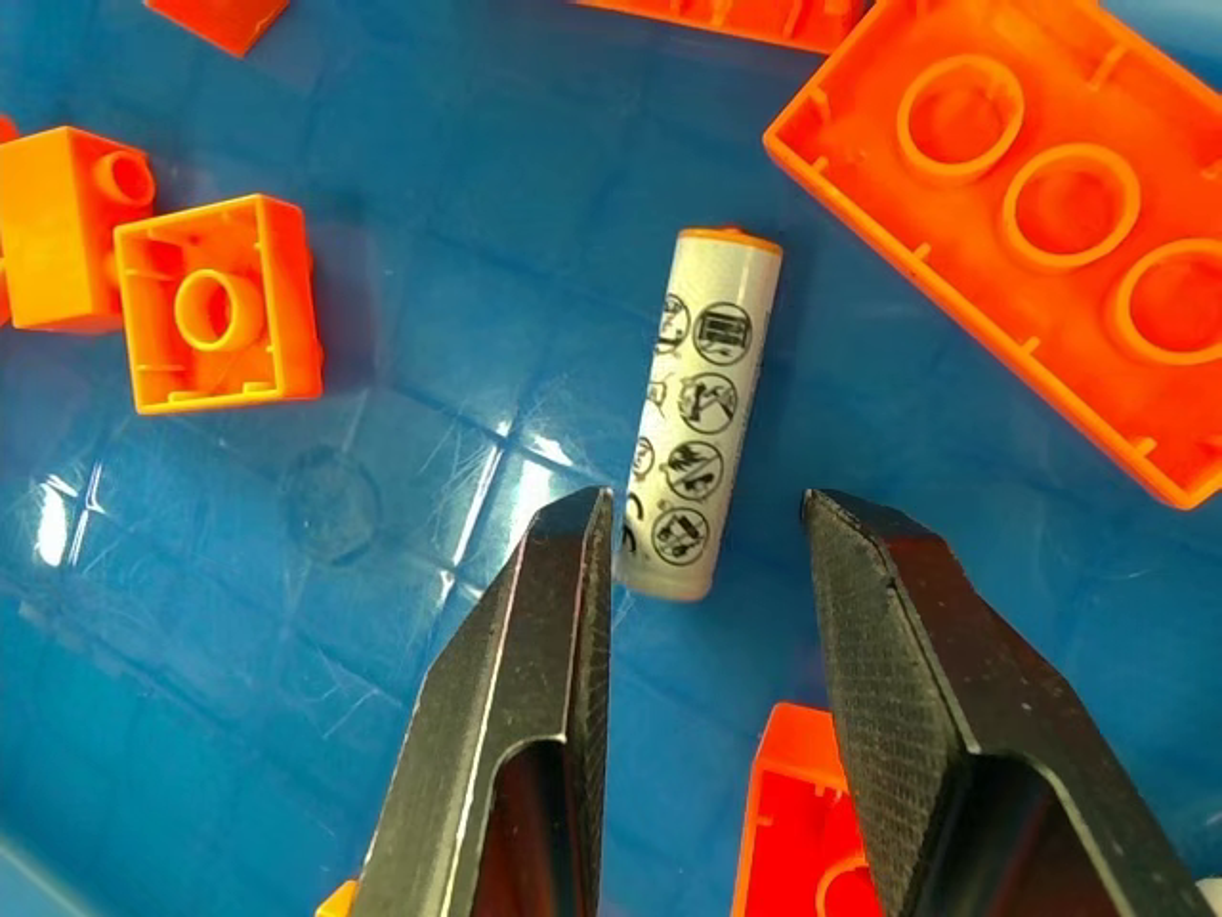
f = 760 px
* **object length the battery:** 5 centimeters
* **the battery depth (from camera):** 10 centimeters
